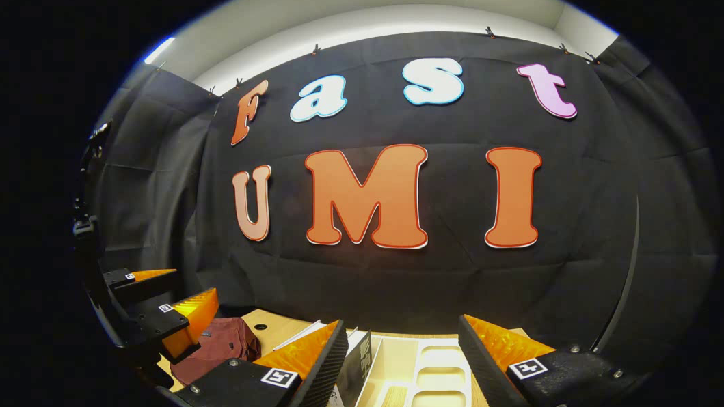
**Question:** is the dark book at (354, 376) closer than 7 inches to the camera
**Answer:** no

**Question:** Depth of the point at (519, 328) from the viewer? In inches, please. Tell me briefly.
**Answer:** Looks like 18.7 inches.

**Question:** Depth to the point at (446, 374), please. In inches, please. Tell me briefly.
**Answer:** 9.4 inches from the camera.

